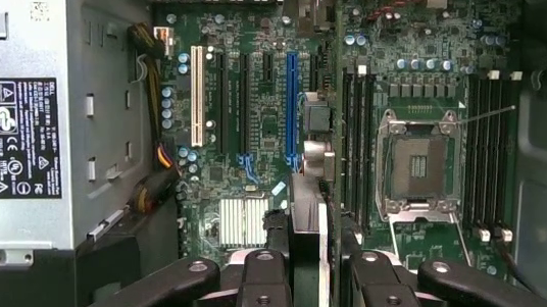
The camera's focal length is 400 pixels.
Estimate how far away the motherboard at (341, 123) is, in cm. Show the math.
True span ≈ 31.8 cm
Edges: (162, 118), (514, 128)
Span in pixels = √((514 − 162)² + (128 − 118)²) = 352 px
Distance = focal length × true span / span in pixels = 400 × 31.8 / 352 = 36.1 cm
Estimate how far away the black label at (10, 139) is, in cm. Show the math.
True span ≈ 6.3 cm
Edges: (7, 80), (13, 198)
Span in pixels = √((13 − 7)² + (198 − 80)²) = 118 px
Distance = focal length × true span / span in pixels = 400 × 6.3 / 118 = 21.4 cm
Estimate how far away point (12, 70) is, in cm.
20.7
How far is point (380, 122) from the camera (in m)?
0.36
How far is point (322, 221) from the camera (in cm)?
12.7
